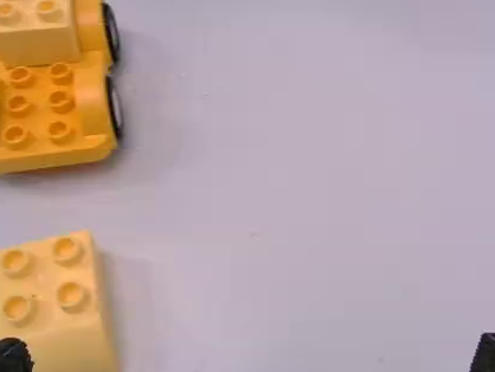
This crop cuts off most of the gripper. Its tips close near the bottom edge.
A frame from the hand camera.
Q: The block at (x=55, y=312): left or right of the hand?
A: Left
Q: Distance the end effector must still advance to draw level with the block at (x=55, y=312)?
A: ~4.4 cm
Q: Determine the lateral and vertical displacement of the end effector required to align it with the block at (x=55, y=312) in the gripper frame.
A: Left by 6.2 cm; down by 2.4 cm
